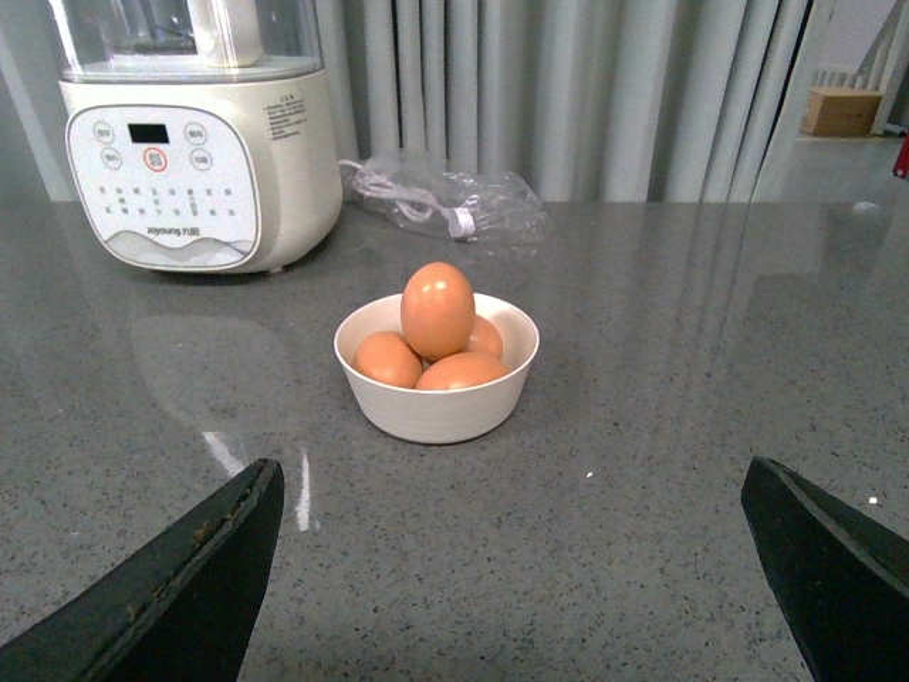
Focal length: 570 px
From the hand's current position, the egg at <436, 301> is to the left.
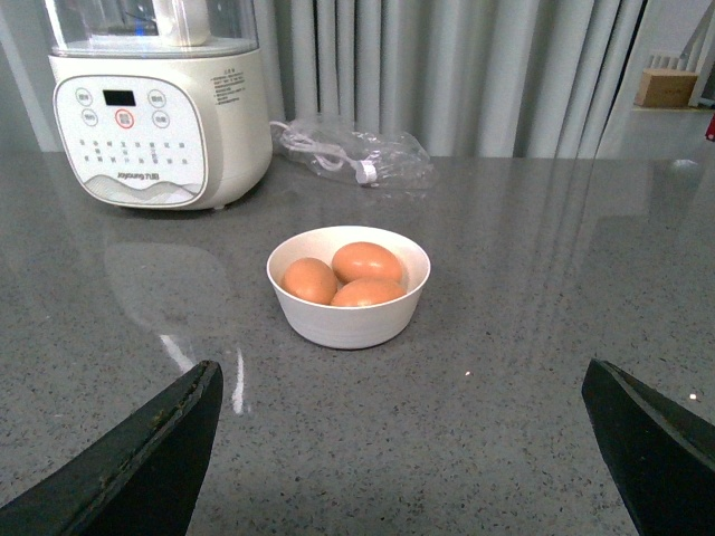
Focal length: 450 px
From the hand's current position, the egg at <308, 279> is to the left.
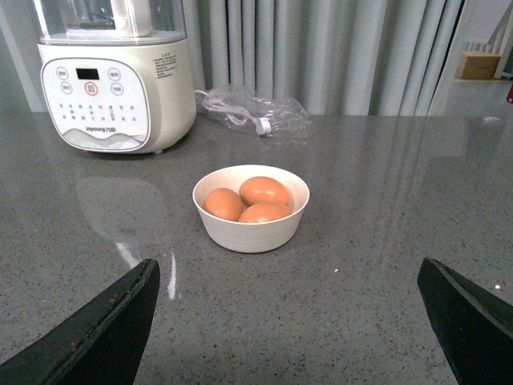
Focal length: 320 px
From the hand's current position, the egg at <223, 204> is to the left.
